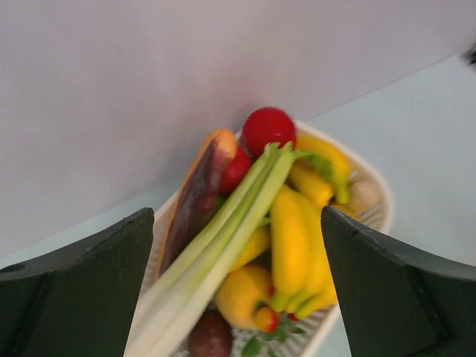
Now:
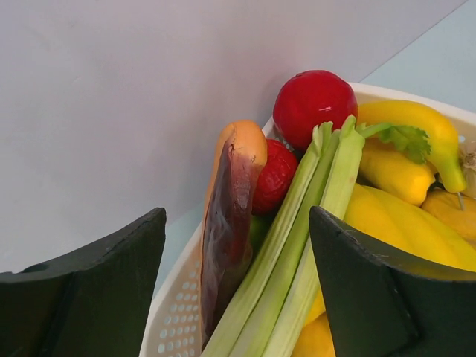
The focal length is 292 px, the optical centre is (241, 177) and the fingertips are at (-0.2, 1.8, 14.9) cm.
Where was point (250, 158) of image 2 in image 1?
[226, 152]
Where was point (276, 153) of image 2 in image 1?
[239, 154]
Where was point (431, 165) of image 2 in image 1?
[333, 185]
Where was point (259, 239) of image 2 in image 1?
[218, 205]
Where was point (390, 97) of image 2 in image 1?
[319, 136]
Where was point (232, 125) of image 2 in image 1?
[218, 130]
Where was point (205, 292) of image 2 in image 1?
[174, 233]
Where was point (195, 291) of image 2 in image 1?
[166, 234]
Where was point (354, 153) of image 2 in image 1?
[287, 165]
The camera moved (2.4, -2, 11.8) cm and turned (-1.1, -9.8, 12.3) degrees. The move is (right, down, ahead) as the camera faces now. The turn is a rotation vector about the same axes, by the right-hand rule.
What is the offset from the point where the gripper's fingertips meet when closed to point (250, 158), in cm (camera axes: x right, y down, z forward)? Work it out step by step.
Match in image 1: (226, 152)
Lens distortion: small
Without the rotation = (226, 152) rotated by (1.1, 9.8, -12.3) degrees = (270, 145)
Parallax in x = 270 − 250 = 20 px
Pixels from centre = 270 − 241 = 29 px
Depth = (focal length × move right − pixels from centre × move ahead) / parallax = (292 × 2.4 − 29 × 11.8) / 20 = (700.8 − 342.2) / 20 = 358.6 / 20 = 17.9 cm
Right of the camera = (x − centre x) × depth / focal length = (250 − 241) × 17.9 / 292 = 0.6 cm
Down from the camera = (y − centre y) × depth / focal length = (158 − 177) × 17.9 / 292 = -1.2 cm
Offset = (right, down, depth) − fingertips = (0.6, -1.2, 17.9) − (-0.2, 1.8, 14.9) = (0.8, -3.0, 3.0) cm
Would closing now pinch that exact spot? no
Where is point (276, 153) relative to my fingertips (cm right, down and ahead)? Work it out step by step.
Match in image 1: (239, 154)
Lens distortion: small
Without the rotation = (239, 154) rotated by (1.1, 9.8, -12.3) degrees = (283, 144)
Parallax in y = 144 − 153 = -9 px, too small to triangulate
Depth ≈ 24.2 cm
Right of the camera = (x − centre x) × depth / focal length = (276 − 241) × 24.2 / 292 = 2.9 cm
Down from the camera = (y − centre y) × depth / focal length = (153 − 177) × 24.2 / 292 = -2.0 cm
Offset = (right, down, depth) − fingertips = (2.9, -2.0, 24.2) − (-0.2, 1.8, 14.9) = (3.1, -3.8, 9.3) cm
Would closing now pinch that exact spot? no
